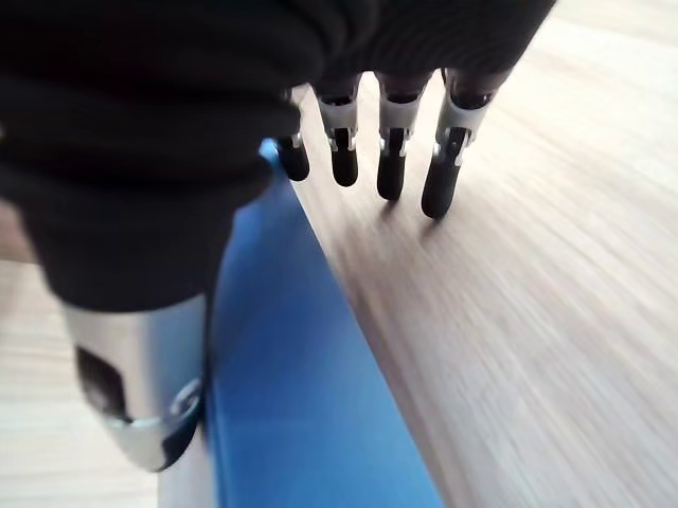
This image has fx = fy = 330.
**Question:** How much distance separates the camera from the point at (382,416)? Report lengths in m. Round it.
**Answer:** 0.08

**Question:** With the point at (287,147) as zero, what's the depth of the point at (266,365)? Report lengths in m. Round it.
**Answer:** -0.07

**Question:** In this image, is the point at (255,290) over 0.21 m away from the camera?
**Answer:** no

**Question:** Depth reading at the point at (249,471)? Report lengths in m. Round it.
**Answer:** 0.07

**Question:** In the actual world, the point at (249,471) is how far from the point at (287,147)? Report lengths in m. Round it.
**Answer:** 0.13

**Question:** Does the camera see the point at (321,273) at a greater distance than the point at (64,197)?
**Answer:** yes

